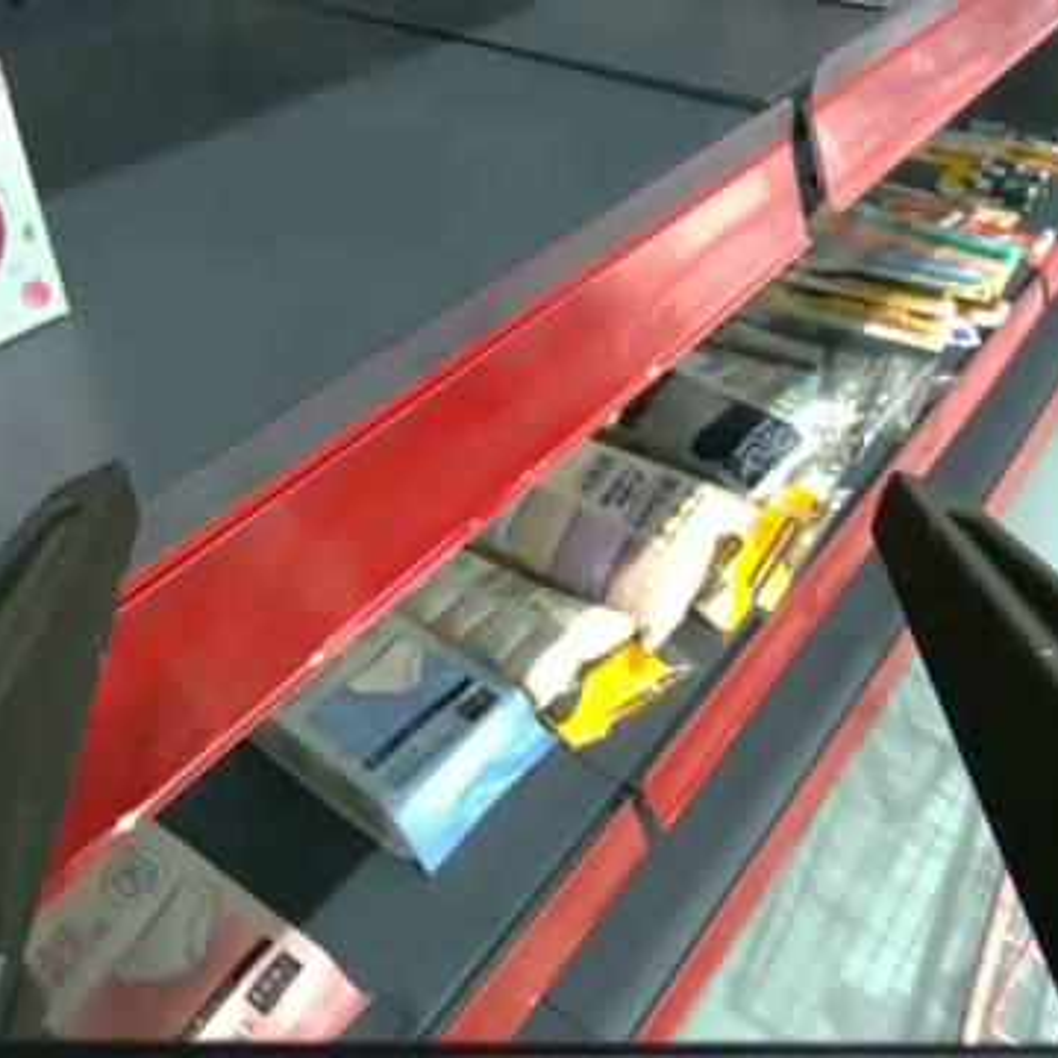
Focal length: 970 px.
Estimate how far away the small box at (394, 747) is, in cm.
61.1
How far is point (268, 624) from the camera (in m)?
0.198
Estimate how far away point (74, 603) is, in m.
0.110
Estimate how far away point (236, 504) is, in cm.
19.1
